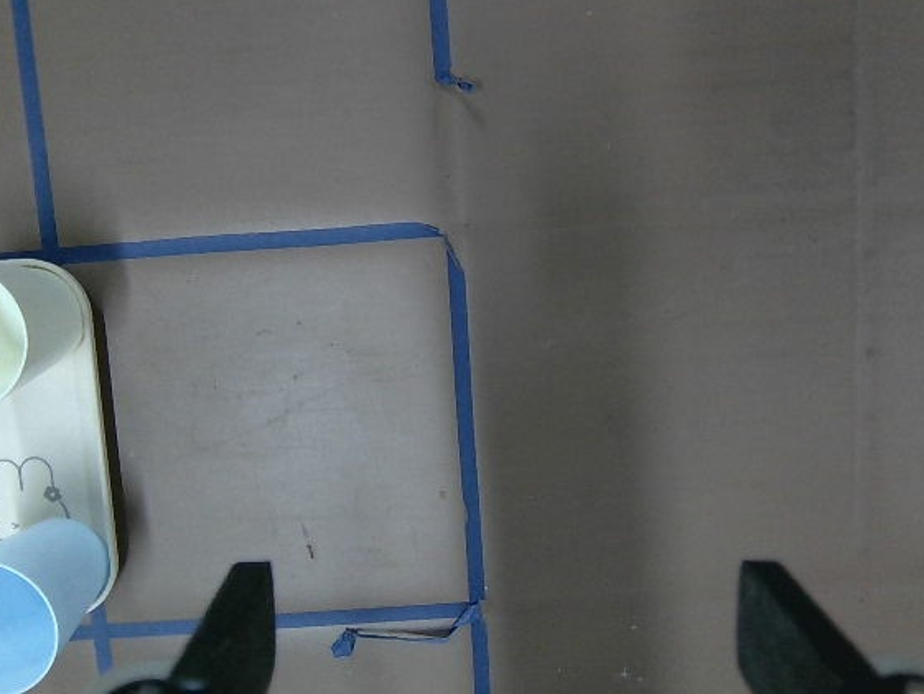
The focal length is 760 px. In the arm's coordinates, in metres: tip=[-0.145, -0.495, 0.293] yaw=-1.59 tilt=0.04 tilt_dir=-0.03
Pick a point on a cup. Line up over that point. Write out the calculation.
Cup: pixel (0, 610)
Going straight down, the gripper lands at: (478, 359)
Offset right in the picture: about -0.284 m
Offset up in the picture: about -0.140 m
Picture right, in the arm's axes = (cos(yaw), sin(yaw)) = (cos(-1.59), sin(-1.59)) = (-0.019, -1.000)
Picture up, in the arm's axes = (-sin(yaw), cos(yaw)) = (1.000, -0.019)
Move = offset right * picture right + offset up * picture up = -0.284 * (-0.019, -1.000) + (-0.140) * (1.000, -0.019) = (-0.135, 0.287) m
Goal = tip + move = (-0.145, -0.495) + (-0.135, 0.287) = (-0.280, -0.208) m
Length of the move = sqrt((-0.135)^2 + 0.287^2) = 0.317 m
Lined up already (within 0.02 m)? 0.317 >= 0.02, so no
